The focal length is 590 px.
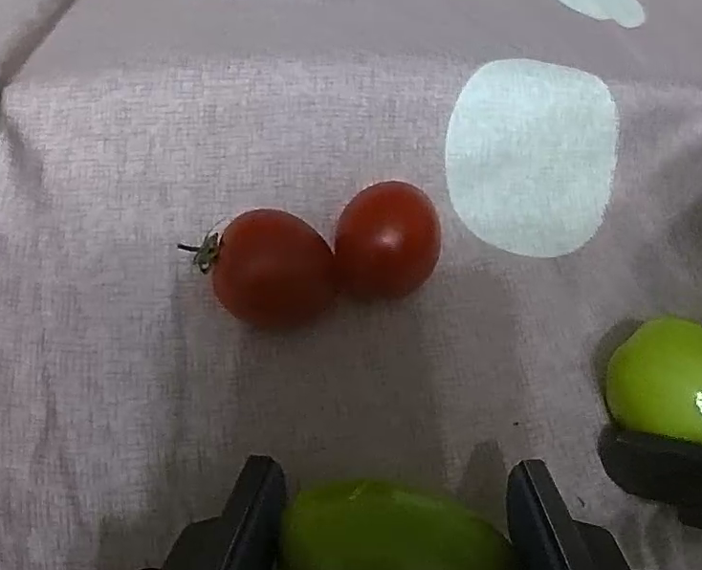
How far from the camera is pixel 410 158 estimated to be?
0.556ft

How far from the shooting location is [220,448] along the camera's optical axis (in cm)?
12.7

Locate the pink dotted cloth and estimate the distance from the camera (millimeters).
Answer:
(68,262), 137 millimeters

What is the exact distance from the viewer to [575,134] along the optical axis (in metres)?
0.181

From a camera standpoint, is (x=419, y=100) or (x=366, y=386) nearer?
(x=366, y=386)

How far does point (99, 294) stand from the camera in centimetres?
13.7

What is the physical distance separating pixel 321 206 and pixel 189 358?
0.056 meters

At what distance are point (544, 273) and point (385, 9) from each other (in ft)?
0.450

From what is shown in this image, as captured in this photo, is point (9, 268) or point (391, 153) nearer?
point (9, 268)

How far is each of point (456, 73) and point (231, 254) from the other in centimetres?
9.1

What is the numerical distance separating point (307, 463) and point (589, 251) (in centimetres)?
11.2

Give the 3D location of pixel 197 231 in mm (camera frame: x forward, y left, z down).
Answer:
(154, 41, -14)

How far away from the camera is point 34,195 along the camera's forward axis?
138 mm

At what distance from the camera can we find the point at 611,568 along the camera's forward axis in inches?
3.04

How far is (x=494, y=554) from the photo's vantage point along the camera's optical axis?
0.096m

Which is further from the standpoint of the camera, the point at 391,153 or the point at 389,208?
the point at 391,153

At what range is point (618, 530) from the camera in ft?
0.414

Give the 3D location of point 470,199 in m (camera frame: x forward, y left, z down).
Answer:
(0.175, -0.036, -0.026)
